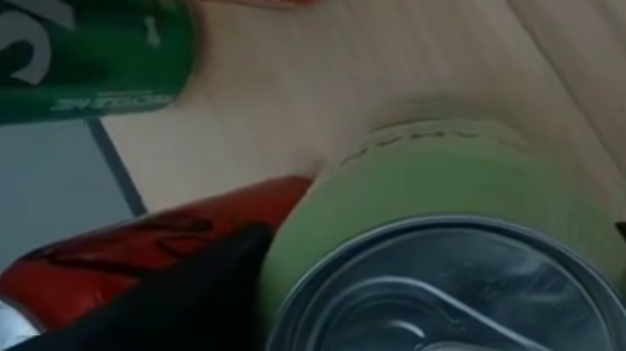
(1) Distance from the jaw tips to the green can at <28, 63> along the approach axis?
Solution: 7.8 cm.
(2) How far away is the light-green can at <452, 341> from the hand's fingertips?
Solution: 3.0 cm.
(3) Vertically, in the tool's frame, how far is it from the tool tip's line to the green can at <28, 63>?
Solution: Up: 2.2 cm.
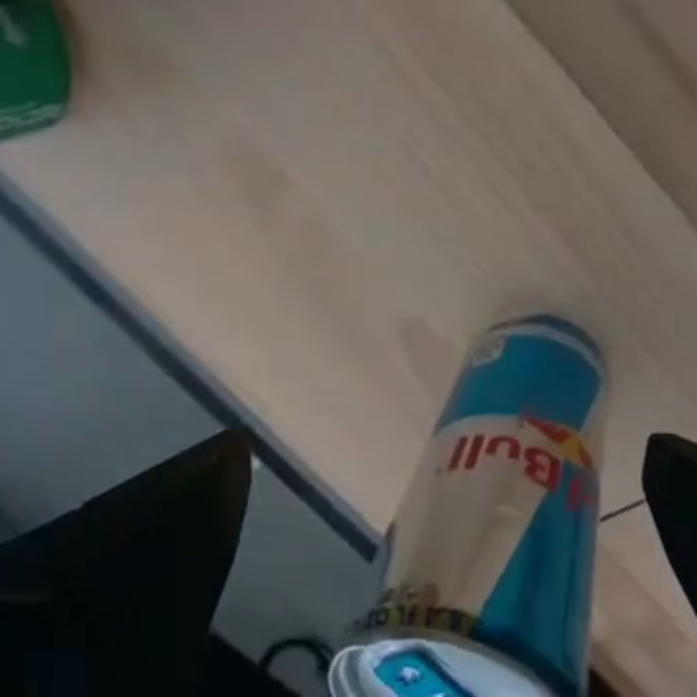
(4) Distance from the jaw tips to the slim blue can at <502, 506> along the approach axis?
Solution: 2.7 cm.
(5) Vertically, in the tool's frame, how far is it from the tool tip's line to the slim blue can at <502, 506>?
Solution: Down: 2.7 cm.
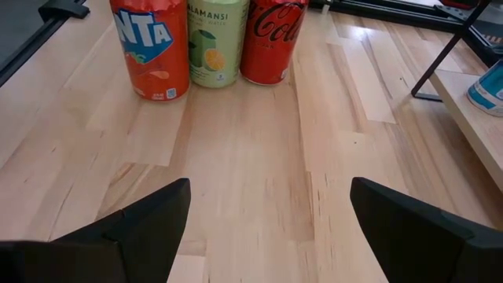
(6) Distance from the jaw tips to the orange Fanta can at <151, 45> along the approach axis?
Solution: 15.3 cm.
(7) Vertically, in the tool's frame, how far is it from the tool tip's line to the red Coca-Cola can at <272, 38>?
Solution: Up: 6.5 cm.
